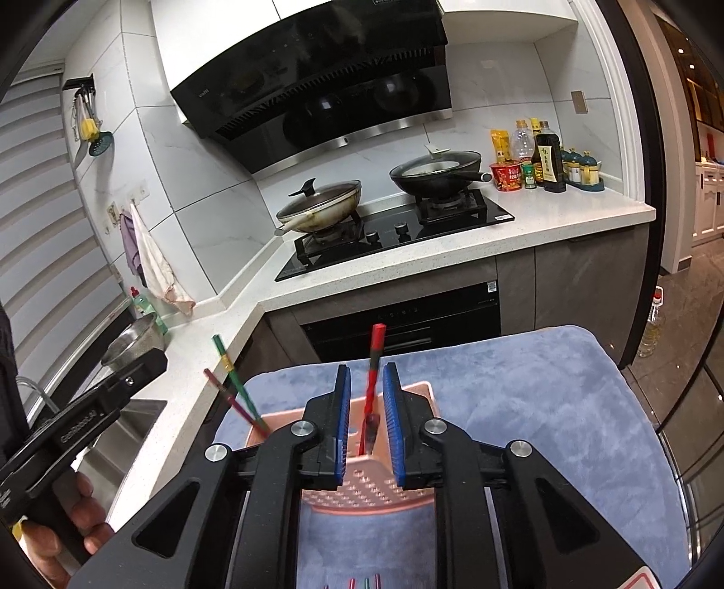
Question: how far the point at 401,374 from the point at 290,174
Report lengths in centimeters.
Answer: approx. 106 cm

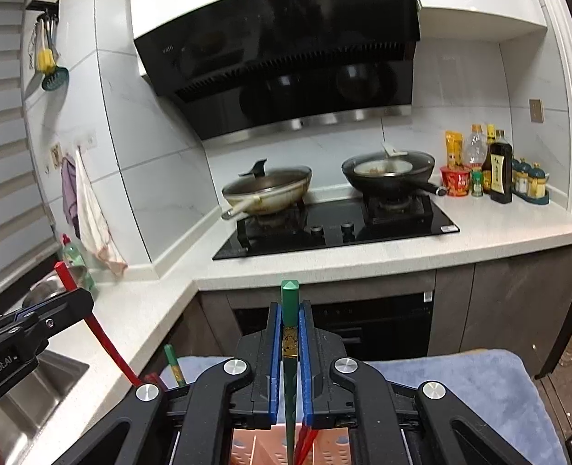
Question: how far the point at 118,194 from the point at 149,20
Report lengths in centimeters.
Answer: approx. 61 cm

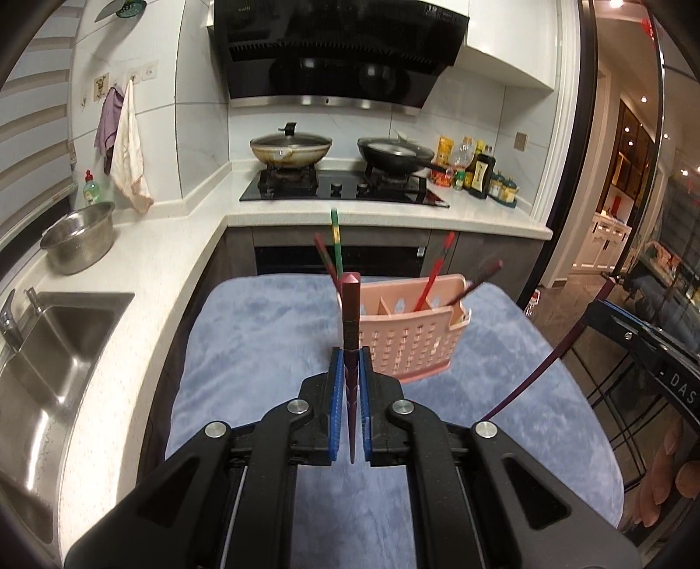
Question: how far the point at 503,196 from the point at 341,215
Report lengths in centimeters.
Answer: approx. 89 cm

